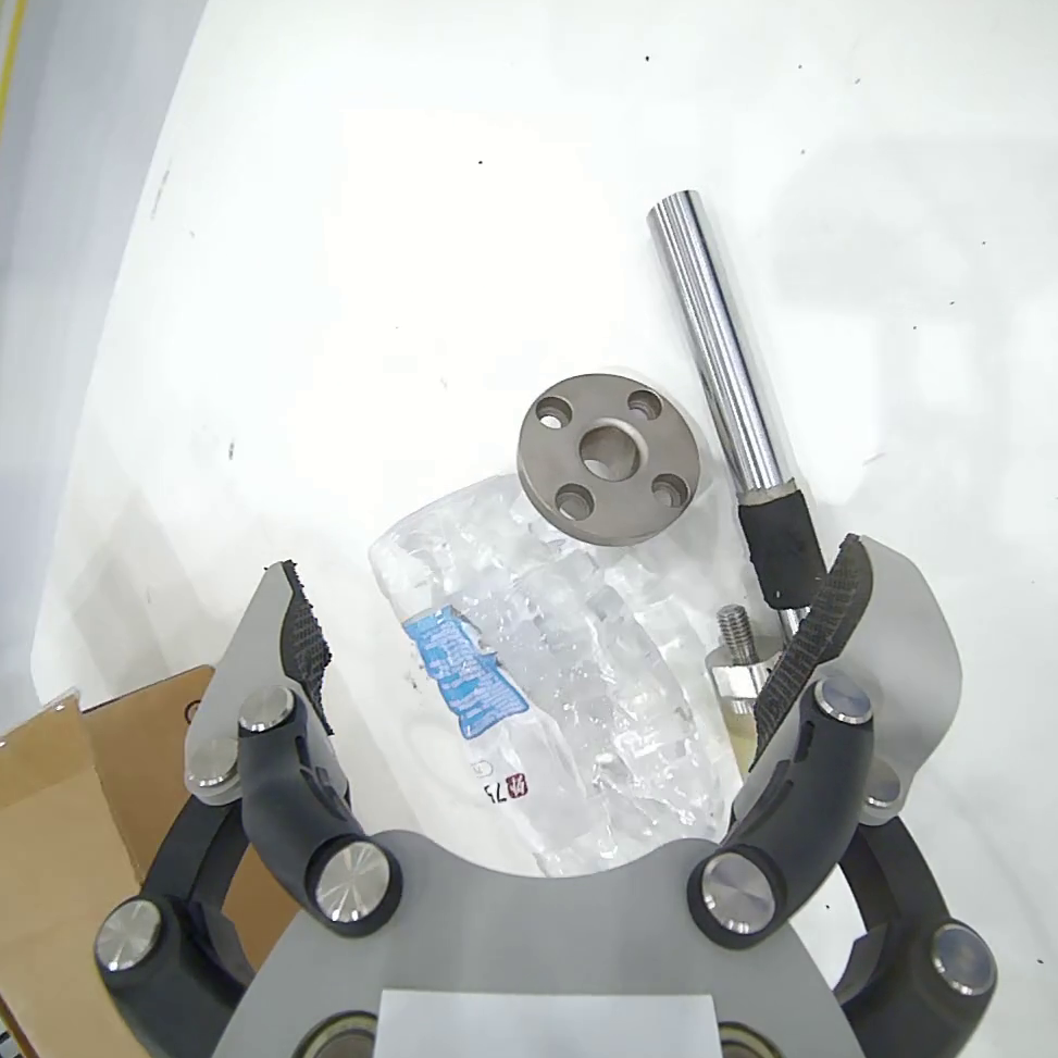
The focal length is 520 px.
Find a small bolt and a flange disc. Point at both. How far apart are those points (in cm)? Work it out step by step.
Small bolt: at (739, 657), depth ~ 16.0 cm
Flange disc: at (608, 467), depth ~ 15.8 cm
Offset across the image ~ 7.2 cm
Depth offset = 16.0 - 15.8 = 0.2 cm
Total distance = sqrt(offset across the image**2 + depth offset**2) = sqrt(7.2**2 + 0.2**2) = 7.2 cm
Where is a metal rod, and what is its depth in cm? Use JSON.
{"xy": [718, 352], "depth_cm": 14.6}
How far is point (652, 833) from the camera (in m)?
0.20
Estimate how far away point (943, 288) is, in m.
0.12
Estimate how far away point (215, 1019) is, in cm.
6.1
